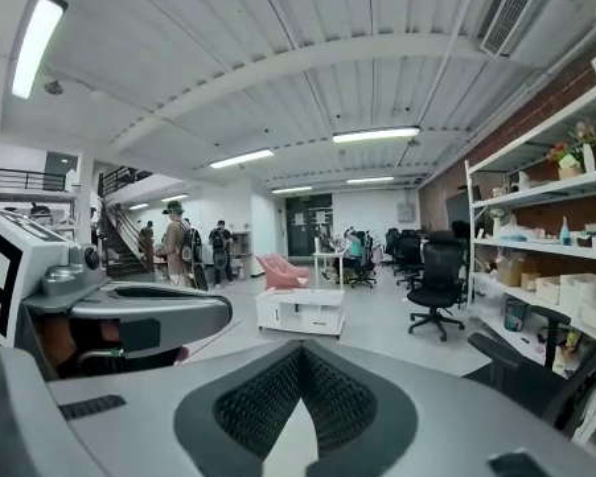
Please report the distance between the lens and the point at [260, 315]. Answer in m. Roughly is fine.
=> 2.26 metres.
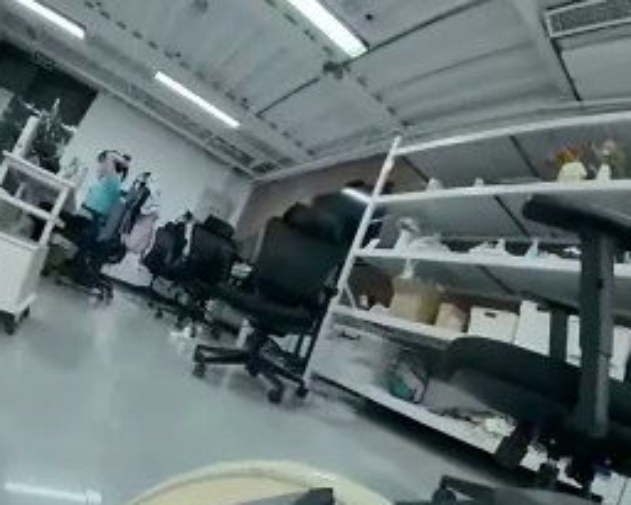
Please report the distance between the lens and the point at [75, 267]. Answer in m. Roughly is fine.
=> 3.37 metres.
